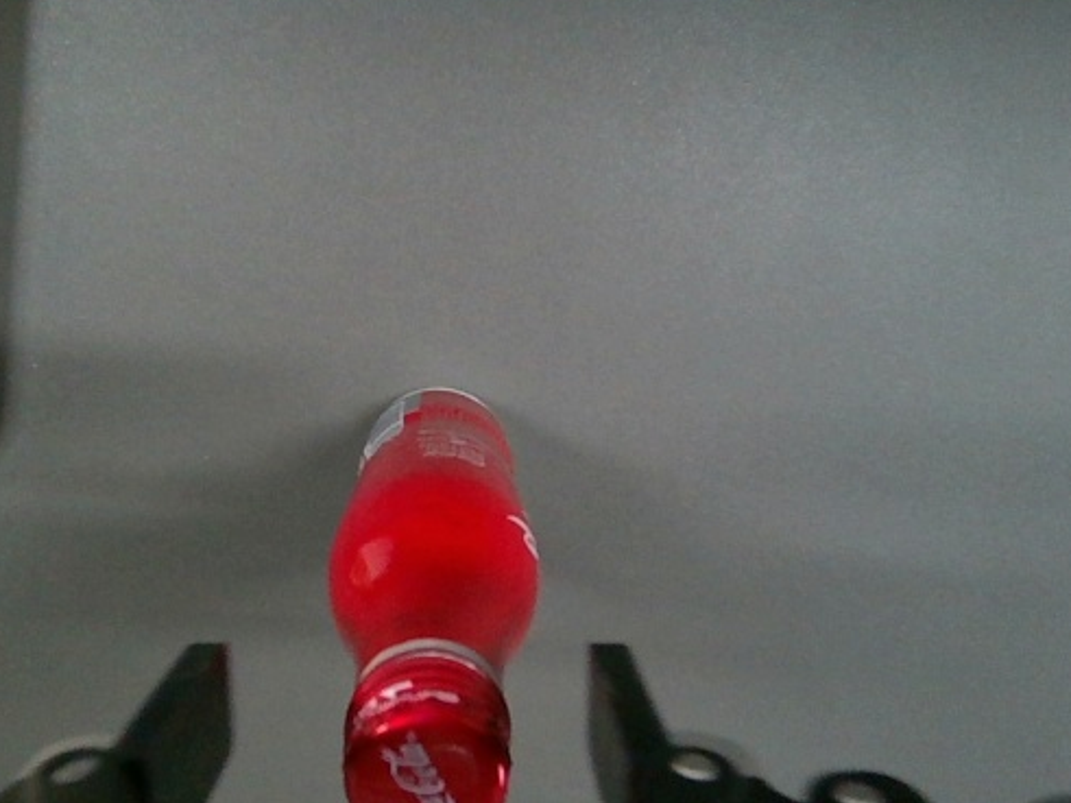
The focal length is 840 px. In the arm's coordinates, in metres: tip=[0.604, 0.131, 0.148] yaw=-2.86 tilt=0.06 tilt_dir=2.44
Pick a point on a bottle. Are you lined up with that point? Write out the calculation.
Bottle: pixel (432, 561)
Where the gripper would land: (398, 675)
Gap right in the image ~ 0.007 m
Gap up in the image ~ 0.014 m
Image right, in the arm's axes = (cos(yaw), sin(yaw)) = (cos(-2.86), sin(-2.86)) = (-0.961, -0.278)
Image up, in the arm's axes = (-sin(yaw), cos(yaw)) = (0.278, -0.961)
Move = gap right * image right + gap up * image up = 0.007 * (-0.961, -0.278) + 0.014 * (0.278, -0.961) = (-0.003, -0.015) m
Target = tip + move = (0.604, 0.131) + (-0.003, -0.015) = (0.601, 0.116) m
Distance to move = sqrt((-0.003)**2 + (-0.015)**2) = 0.015 m
Lined up (within 0.02 m)? 0.015 < 0.02, so yes
